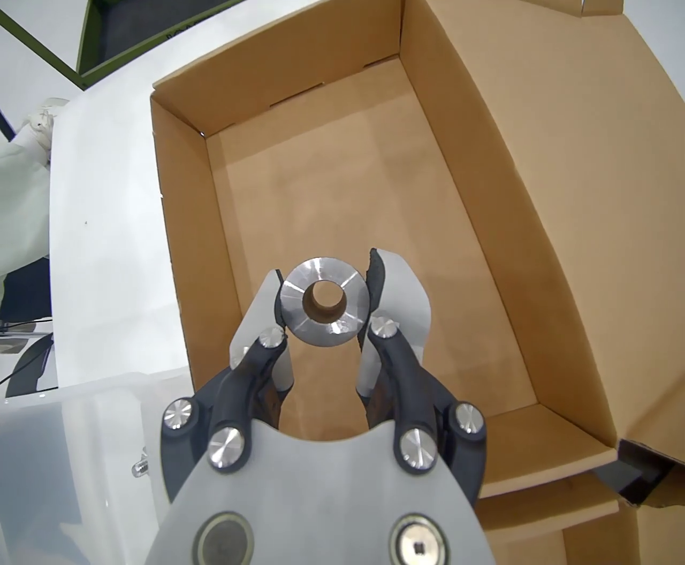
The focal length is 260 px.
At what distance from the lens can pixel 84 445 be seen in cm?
23.9

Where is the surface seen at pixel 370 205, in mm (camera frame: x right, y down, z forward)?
(29, -54, 210)

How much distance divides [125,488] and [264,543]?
30.8 cm

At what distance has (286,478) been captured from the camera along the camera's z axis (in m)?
0.05

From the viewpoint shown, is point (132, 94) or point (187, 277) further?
point (132, 94)

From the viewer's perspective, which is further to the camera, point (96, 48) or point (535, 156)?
point (96, 48)

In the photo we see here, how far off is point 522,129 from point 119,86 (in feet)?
1.43

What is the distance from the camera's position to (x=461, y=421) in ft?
0.22

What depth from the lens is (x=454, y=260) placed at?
0.19 metres

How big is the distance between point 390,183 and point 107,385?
33.4 cm

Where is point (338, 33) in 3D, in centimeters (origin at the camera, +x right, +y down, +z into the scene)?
(0.3, -18.8, 19.3)

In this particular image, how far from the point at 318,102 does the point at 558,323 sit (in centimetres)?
25.0

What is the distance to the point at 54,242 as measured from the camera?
28.7 cm

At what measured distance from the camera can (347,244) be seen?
0.21 metres

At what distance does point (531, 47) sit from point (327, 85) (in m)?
0.16

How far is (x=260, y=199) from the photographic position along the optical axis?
9.14 inches

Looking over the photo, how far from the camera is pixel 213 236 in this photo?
0.716ft

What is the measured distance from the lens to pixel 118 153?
283 millimetres

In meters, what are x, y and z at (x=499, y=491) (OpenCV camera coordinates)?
(0.080, 0.106, 0.114)

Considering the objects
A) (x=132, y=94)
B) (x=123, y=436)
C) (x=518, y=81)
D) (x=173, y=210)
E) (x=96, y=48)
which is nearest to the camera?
(x=518, y=81)

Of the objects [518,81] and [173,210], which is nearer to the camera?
[518,81]

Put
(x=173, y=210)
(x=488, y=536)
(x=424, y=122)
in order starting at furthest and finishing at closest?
1. (x=424, y=122)
2. (x=173, y=210)
3. (x=488, y=536)

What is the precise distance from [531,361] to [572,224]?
0.304ft
